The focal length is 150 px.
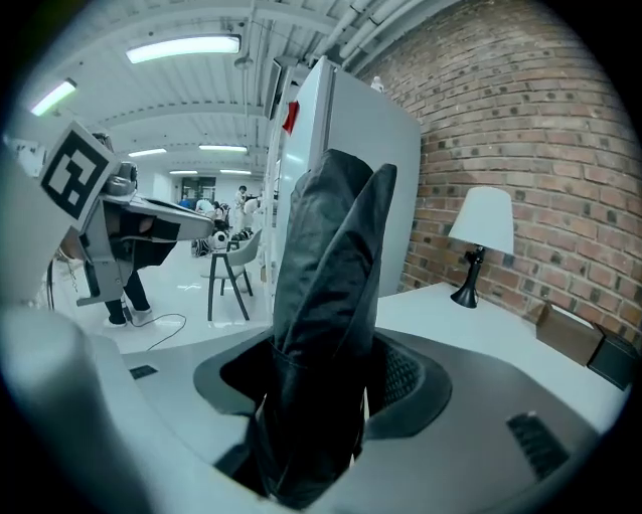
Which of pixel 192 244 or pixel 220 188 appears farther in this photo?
pixel 220 188

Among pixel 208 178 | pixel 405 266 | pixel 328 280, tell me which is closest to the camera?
pixel 328 280

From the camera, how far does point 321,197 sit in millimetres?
72

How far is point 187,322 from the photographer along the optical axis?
0.968m

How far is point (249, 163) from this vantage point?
131.89 inches

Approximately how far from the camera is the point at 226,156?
10.024 ft

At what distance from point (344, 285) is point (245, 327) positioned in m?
1.320

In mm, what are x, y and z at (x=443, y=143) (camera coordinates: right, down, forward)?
(560, -521, 481)

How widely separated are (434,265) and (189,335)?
1.629 meters

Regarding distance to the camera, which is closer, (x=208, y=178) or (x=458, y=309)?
(x=458, y=309)

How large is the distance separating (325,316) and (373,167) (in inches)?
22.22

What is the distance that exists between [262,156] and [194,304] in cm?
372.9

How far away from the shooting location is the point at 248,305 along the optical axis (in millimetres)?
1360

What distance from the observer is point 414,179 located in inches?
22.43

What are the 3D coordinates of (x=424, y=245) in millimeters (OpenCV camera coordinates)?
(495, -53, 646)

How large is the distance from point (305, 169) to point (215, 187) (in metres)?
4.467

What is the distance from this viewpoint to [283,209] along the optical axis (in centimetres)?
65.7

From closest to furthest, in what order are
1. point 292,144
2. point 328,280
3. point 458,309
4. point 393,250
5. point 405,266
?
point 328,280, point 458,309, point 292,144, point 393,250, point 405,266

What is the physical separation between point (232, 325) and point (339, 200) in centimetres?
137.4

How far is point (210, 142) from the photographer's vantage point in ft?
9.080

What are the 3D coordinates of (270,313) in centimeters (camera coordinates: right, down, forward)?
(-37.5, 41.7, 105.3)

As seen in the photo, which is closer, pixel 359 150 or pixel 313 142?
pixel 313 142

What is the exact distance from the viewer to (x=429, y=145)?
21.55 inches
